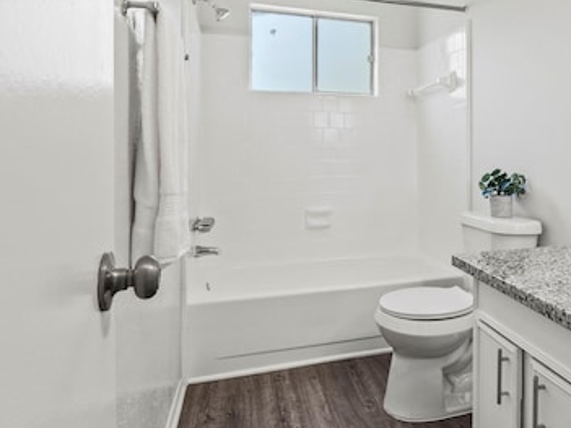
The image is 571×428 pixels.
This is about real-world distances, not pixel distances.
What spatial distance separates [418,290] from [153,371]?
1.26 m

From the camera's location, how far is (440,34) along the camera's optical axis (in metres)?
2.93

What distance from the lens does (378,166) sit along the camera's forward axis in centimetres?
344

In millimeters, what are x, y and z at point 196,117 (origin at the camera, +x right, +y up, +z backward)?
(-518, 594, -2832)

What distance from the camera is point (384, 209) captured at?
3.48 meters

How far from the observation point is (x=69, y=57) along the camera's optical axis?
55cm

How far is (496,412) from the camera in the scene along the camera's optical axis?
1414 millimetres

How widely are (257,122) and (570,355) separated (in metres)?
2.64

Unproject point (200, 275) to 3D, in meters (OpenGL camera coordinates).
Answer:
(-0.50, -0.37, -3.10)

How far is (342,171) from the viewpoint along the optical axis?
342 cm

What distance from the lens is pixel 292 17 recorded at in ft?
10.9

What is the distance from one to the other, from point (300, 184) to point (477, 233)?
4.98 ft

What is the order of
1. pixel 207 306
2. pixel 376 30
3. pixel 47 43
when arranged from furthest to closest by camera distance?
pixel 376 30
pixel 207 306
pixel 47 43

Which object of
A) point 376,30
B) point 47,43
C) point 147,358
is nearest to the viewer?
point 47,43

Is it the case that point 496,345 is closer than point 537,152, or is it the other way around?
point 496,345

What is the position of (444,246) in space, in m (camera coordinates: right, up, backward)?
(1.12, -0.23, -3.04)

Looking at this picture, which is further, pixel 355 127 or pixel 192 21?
pixel 355 127

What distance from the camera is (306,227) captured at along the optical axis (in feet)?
11.2

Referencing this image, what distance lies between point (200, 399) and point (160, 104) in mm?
1674

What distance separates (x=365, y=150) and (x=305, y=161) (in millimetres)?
479

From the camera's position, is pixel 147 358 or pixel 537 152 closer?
pixel 147 358

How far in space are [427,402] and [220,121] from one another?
2.22m

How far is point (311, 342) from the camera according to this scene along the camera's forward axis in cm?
268
